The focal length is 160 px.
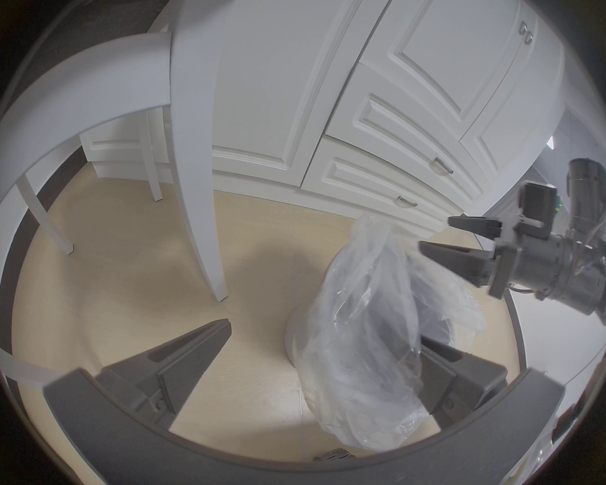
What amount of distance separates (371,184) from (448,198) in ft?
1.239

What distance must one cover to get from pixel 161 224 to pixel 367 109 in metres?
0.596

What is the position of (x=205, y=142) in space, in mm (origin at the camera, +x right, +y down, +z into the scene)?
(-61, -63, 83)

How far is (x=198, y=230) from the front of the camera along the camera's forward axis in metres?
0.136

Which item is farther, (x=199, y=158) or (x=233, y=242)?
(x=233, y=242)

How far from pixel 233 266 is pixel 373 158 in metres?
0.473

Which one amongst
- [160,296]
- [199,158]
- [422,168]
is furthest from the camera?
[422,168]

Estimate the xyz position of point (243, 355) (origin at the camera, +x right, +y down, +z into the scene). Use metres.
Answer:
(-0.117, 0.222, 0.273)

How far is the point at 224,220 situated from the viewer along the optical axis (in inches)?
17.28

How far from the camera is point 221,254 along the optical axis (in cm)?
37.9

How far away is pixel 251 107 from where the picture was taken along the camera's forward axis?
0.292 meters

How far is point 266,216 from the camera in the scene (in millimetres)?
497

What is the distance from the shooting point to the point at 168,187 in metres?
0.426

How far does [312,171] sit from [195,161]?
15.77 inches

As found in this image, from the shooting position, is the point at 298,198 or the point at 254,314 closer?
the point at 254,314

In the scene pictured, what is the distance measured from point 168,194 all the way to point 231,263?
1.060ft

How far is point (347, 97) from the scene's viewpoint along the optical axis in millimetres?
275

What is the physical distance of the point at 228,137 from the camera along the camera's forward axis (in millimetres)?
347

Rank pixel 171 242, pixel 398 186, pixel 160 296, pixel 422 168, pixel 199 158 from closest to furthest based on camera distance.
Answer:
pixel 199 158 → pixel 160 296 → pixel 171 242 → pixel 422 168 → pixel 398 186

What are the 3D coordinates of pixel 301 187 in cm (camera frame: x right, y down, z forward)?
(-0.4, -17.1, 49.2)

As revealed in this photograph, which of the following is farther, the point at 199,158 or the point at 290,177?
the point at 290,177

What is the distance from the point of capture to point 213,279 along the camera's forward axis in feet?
0.749

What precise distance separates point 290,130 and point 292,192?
201mm
